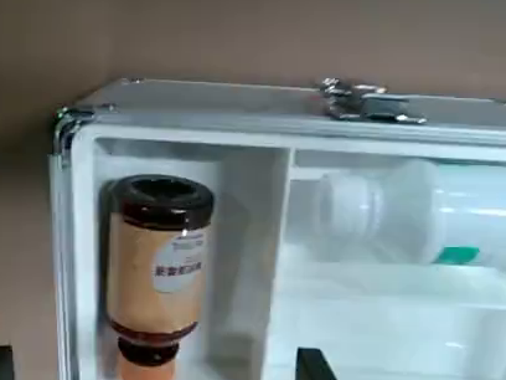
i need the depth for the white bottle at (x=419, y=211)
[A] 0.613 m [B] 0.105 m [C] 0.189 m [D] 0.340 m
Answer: C
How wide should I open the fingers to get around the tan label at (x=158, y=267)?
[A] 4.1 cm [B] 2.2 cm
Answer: A
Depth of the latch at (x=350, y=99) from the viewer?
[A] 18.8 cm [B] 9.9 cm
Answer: A
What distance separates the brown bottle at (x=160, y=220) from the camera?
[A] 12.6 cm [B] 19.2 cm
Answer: B
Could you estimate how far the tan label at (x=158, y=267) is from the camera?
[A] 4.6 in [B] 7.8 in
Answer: B
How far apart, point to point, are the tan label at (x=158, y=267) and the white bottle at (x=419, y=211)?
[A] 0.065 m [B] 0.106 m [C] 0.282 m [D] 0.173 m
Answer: B
